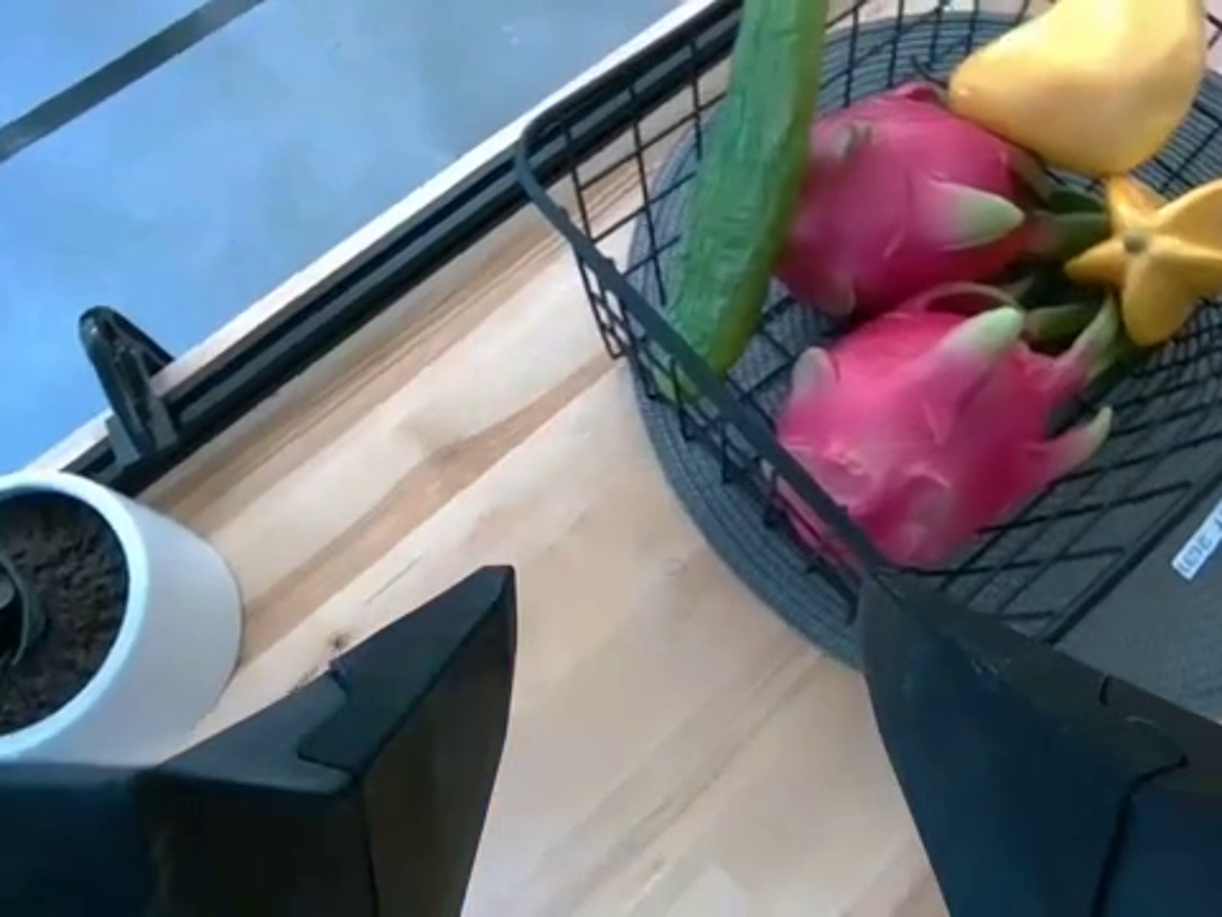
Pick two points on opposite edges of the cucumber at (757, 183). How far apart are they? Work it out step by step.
Real size ~ 3.8 cm
Opposite edges: (698, 169), (800, 194)
Size in the image = sqrt((800 - 698)**2 + (194 - 169)**2) = 105 px
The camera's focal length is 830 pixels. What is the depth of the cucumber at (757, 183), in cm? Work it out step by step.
Depth = focal length * real size / size in the image = 830 * 3.8 / 105 = 30.0 cm
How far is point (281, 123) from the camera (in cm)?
162.5
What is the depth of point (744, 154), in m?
0.29
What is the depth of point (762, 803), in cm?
31.8
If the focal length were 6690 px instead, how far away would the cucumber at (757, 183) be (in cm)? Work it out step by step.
Depth = focal length * real size / size in the image = 6690 * 3.8 / 105 = 242.1 cm
